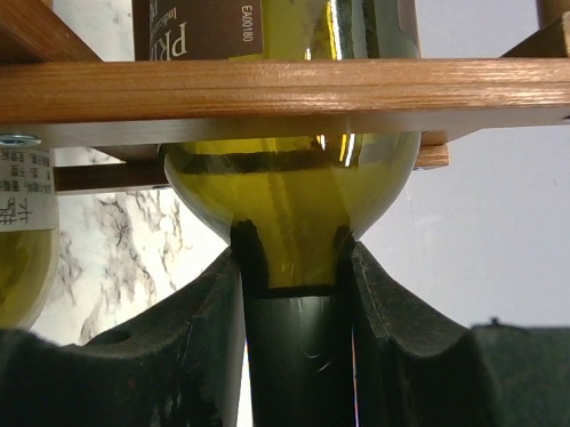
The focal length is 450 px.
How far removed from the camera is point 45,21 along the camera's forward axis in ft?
0.209

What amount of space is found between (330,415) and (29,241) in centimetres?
8.8

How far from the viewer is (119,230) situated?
25.5 centimetres

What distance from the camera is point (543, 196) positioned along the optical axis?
0.820 ft

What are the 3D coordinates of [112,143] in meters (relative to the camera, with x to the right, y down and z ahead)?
(-0.030, -0.012, 0.079)

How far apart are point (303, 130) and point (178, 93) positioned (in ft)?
0.073

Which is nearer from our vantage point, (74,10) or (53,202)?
(53,202)

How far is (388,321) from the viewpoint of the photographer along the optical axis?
0.081 metres

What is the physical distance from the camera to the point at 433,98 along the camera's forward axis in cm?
7.0

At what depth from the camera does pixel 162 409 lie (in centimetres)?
6.6

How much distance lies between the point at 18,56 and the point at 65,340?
0.661ft

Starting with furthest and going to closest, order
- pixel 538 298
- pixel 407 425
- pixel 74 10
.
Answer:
pixel 538 298 → pixel 74 10 → pixel 407 425

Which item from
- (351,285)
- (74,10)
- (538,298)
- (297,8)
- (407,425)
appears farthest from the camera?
(538,298)

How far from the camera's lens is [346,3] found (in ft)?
0.316

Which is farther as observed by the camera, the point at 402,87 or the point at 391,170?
the point at 391,170

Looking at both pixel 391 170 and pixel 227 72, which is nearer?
pixel 227 72

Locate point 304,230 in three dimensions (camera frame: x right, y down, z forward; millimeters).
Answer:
(5, 4, 112)

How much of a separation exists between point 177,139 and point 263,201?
3.4 cm

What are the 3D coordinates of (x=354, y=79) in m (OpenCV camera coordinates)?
(0.011, -0.021, 0.068)

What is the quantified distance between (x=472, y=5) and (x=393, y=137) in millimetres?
198

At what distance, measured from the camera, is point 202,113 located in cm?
6.7

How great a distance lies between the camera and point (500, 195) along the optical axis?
264mm
